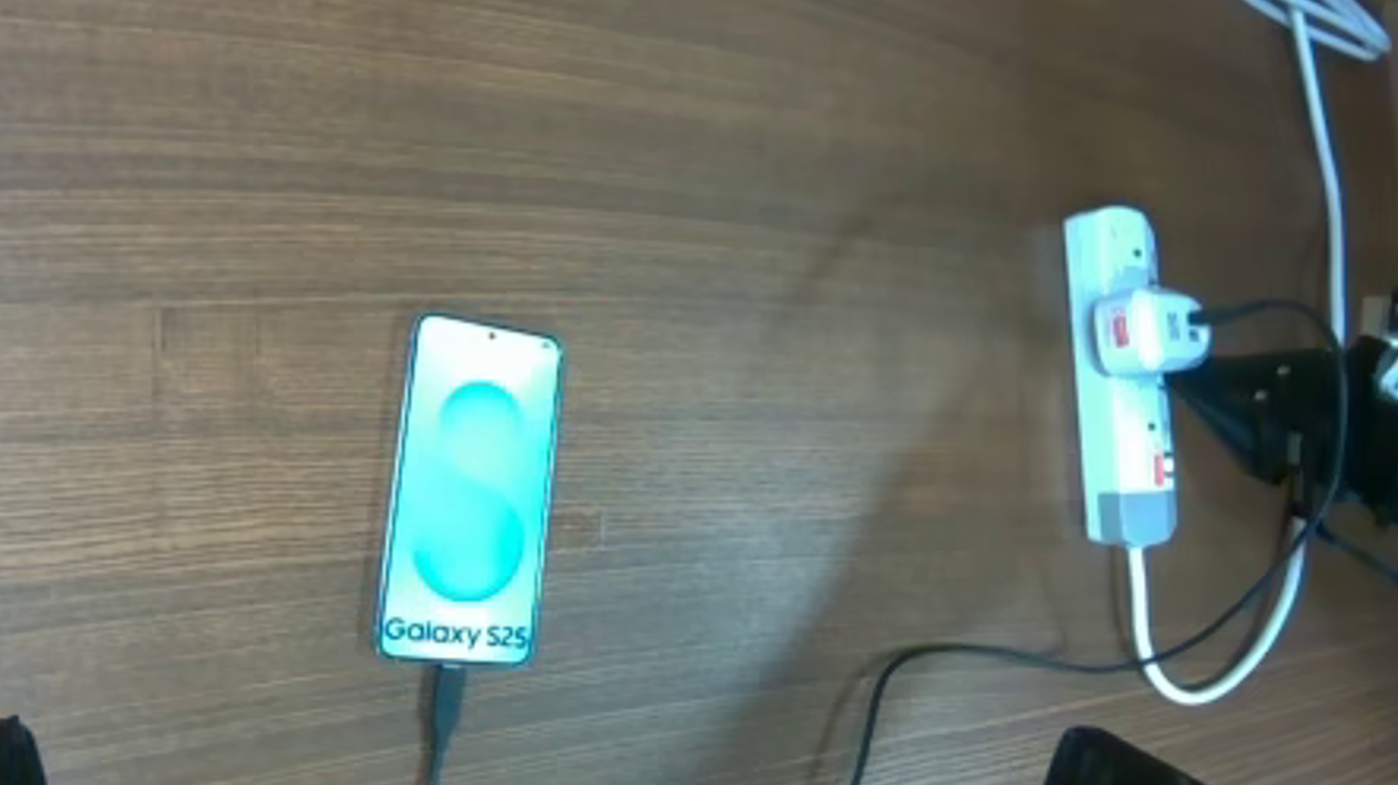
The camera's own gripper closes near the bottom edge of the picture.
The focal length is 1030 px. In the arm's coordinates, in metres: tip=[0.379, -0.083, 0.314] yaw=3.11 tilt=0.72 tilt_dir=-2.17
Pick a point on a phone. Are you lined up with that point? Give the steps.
Phone: at (476, 454)
Where the gripper would land if lowered vertically: (185, 600)
Offset right in the image ≈ 0.115 m
Offset up in the image ≈ 0.062 m
Image right, in the arm's axes = (cos(yaw), sin(yaw)) = (cos(3.11), sin(3.11)) = (-1.000, 0.032)
Image up, in the arm's axes = (-sin(yaw), cos(yaw)) = (-0.032, -1.000)
Move = offset right * image right + offset up * image up = 0.115 * (-1.000, 0.032) + 0.062 * (-0.032, -1.000) = (-0.117, -0.058) m
Target = tip + move = (0.379, -0.083) + (-0.117, -0.058) = (0.262, -0.141) m
Distance to move = sqrt((-0.117)^2 + (-0.058)^2) = 0.131 m
Lined up (within 0.02 m)? 0.131 >= 0.02, so no
